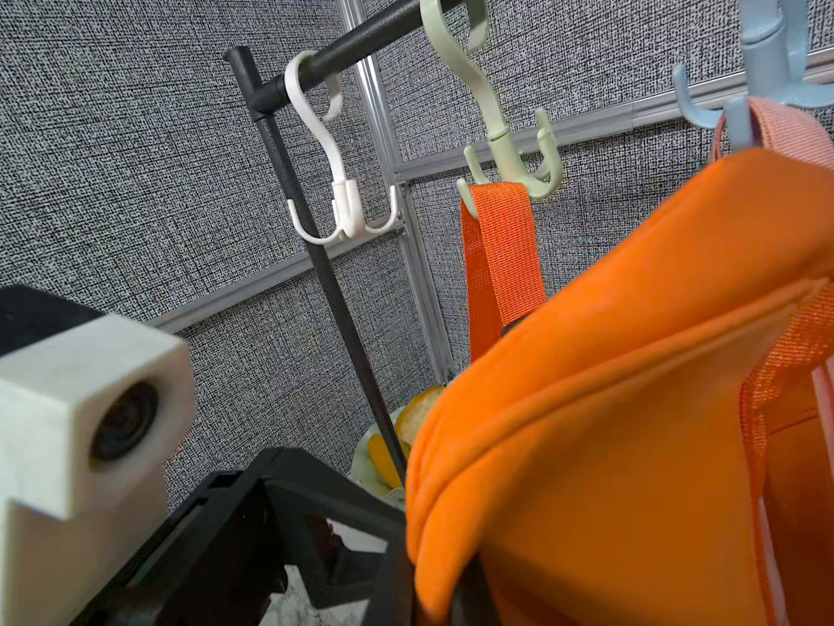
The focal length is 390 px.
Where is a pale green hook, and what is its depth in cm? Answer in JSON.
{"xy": [487, 97], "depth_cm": 22.5}
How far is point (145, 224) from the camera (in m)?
0.552
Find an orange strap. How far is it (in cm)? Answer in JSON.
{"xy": [487, 248], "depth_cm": 24.4}
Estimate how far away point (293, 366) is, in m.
0.745
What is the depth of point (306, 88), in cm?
27.8
